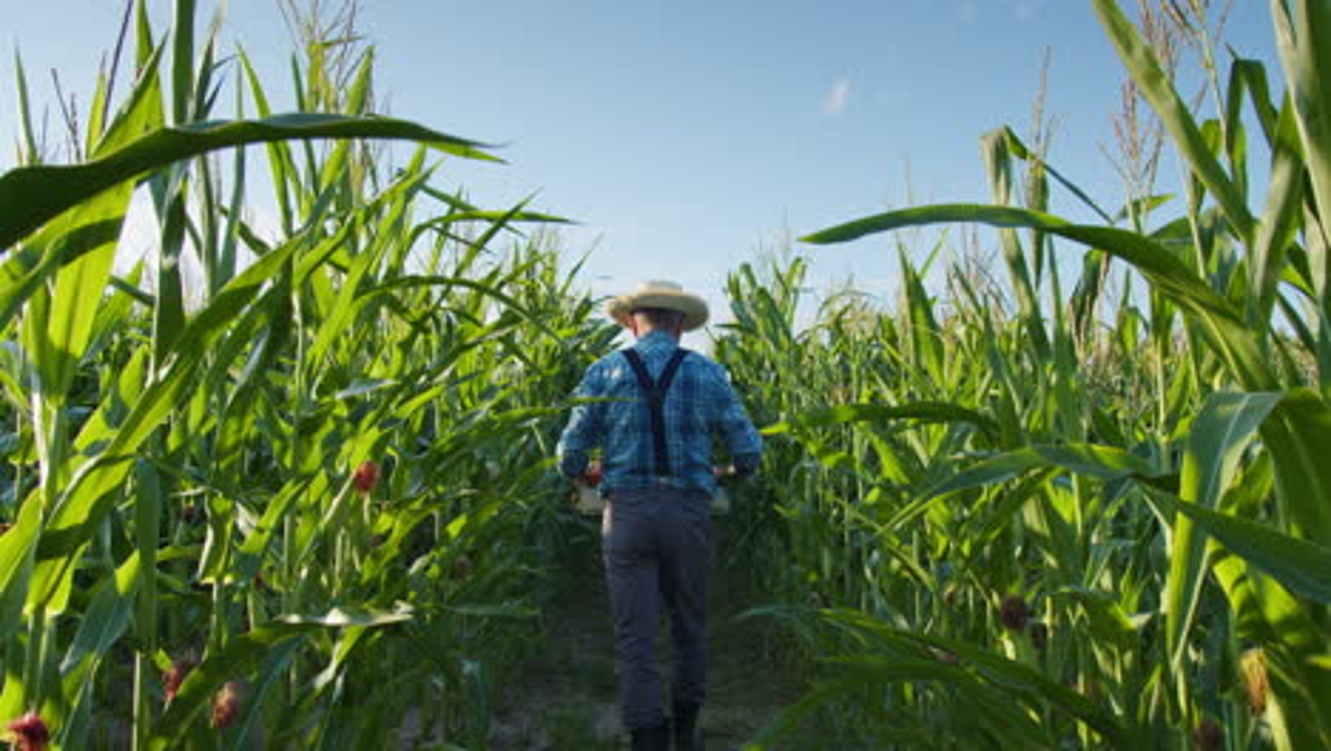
- From this photo, how wide is the plaid blue shirt?
A: 0.66 metres
B: 1.25 metres
- A
- I need the length of the straw hat.
A: 0.37 metres
B: 0.19 metres
C: 0.10 metres
D: 0.70 metres
- A
- Can I get the width of the gray trousers?
A: 0.35 metres
B: 1.60 metres
C: 0.75 metres
D: 0.16 metres
- A
- Please tell me the depth of the straw hat as seen from the camera.
A: 4.85 metres
B: 9.49 metres
C: 2.48 metres
- A
- Checking: how far is the plaid blue shirt at x=632, y=422 from the straw hat at x=658, y=300?
A: 0.24 metres
B: 0.49 metres
- B
- depth from camera for the plaid blue shirt
A: 4.68 metres
B: 8.51 metres
C: 2.57 metres
- A
